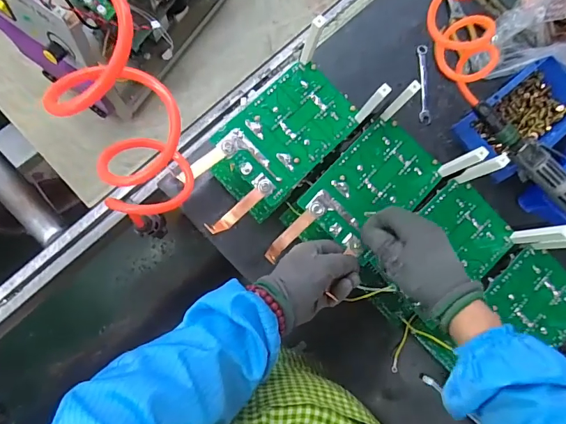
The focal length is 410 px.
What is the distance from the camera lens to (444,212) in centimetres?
51.7

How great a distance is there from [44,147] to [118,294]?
30.07 inches

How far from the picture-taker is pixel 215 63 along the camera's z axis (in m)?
0.66

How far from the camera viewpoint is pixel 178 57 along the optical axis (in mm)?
640

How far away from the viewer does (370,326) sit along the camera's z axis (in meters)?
0.62

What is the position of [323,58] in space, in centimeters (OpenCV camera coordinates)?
(6.5, -25.1, 67.5)

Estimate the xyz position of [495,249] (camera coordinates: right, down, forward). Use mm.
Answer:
(265, 47, 519)

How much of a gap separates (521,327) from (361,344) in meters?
0.21

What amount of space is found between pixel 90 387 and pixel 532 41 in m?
0.79

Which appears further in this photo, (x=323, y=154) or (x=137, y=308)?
(x=137, y=308)

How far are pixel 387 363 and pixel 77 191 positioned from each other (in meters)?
0.53

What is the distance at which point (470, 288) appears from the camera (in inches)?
15.77

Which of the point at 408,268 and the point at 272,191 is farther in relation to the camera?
the point at 272,191

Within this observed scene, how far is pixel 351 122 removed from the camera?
51.8cm

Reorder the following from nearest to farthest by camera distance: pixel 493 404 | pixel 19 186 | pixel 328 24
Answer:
pixel 493 404, pixel 19 186, pixel 328 24

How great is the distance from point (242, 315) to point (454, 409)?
0.691 ft

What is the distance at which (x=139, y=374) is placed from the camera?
12.27 inches

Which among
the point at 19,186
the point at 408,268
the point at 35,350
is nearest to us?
the point at 408,268

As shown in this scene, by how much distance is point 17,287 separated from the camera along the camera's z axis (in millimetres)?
583

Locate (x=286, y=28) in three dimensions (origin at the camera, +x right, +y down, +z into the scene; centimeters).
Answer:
(0.5, -30.3, 67.6)

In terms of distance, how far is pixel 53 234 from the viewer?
24.12 inches

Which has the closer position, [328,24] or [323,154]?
[323,154]

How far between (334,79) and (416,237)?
34.4cm
